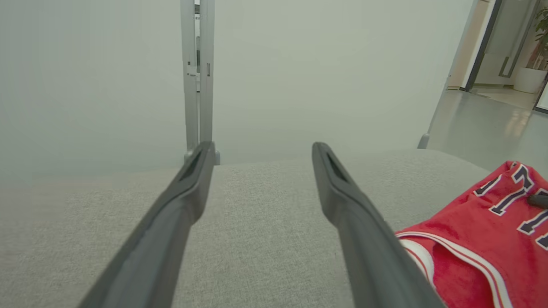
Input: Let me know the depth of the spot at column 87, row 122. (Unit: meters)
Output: 0.583 m.
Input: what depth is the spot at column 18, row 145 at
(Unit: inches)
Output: 21.3 in.
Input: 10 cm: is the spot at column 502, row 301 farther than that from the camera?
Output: Yep.
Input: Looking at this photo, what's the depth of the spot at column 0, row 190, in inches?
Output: 12.2 in.
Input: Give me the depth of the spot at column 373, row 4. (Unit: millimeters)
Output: 740 mm.
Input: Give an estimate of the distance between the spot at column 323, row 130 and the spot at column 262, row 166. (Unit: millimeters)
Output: 481 mm.
